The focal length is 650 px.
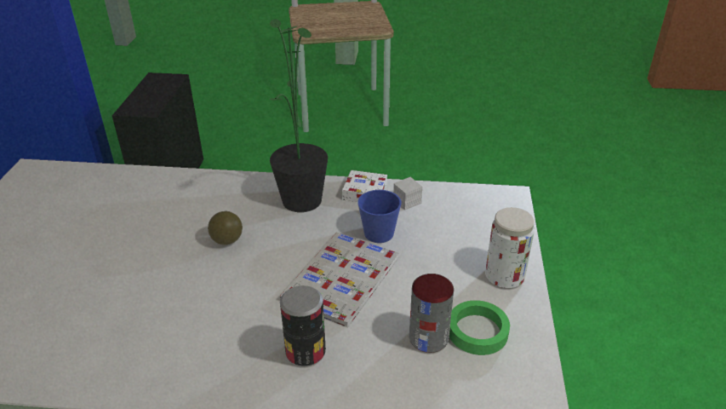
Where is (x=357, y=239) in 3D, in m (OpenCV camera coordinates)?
(-0.010, 0.070, 1.278)

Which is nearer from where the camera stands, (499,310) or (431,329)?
(431,329)

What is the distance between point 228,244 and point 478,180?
163.9 centimetres

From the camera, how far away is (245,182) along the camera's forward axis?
146.2 centimetres

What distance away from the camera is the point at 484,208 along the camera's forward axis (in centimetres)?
138.1

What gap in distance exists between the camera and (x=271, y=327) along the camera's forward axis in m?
1.111

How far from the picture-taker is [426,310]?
1005mm

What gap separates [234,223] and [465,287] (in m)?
0.456

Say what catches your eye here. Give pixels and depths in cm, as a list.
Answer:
- jar (510,247): 112.2 cm
- box (363,184): 140.7 cm
- block (408,192): 135.6 cm
- can (303,325): 98.2 cm

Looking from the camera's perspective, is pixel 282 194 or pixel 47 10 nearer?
pixel 282 194

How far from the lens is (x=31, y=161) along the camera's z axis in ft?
5.042

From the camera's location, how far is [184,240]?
51.15 inches

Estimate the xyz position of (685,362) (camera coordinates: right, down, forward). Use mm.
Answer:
(967, 473, 1938)

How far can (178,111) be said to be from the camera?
252.0cm

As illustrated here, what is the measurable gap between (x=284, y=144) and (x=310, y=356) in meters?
2.012

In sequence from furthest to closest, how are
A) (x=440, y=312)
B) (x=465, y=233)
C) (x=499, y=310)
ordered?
(x=465, y=233), (x=499, y=310), (x=440, y=312)

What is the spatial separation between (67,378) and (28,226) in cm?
44.6

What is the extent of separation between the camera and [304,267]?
123.3cm
